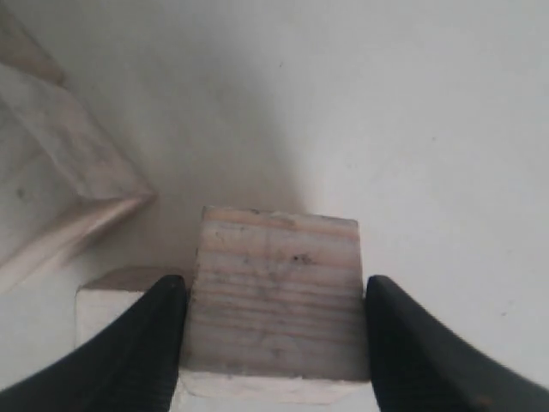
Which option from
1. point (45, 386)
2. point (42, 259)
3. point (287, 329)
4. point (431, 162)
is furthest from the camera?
point (431, 162)

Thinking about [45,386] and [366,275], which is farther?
[366,275]

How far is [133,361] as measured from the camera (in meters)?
0.078

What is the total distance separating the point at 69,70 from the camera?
189 mm

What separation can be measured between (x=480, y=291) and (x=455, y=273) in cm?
1.2

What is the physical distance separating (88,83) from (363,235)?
0.449ft

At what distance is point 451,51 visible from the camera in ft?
0.580

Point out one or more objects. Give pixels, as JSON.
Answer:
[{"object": "smallest", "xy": [116, 287]}]

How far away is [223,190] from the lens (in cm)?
18.3

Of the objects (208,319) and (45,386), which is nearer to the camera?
(45,386)

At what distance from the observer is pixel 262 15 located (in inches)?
7.18

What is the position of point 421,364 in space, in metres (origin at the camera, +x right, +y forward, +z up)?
(0.027, 0.078, -0.032)

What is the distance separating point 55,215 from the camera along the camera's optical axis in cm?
13.4

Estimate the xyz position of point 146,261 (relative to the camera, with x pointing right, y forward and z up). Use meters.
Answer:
(-0.056, 0.186, -0.032)

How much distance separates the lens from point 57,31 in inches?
7.46

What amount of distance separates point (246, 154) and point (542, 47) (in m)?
0.129

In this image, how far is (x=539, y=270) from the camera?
0.172 meters

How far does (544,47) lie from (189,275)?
6.89 inches
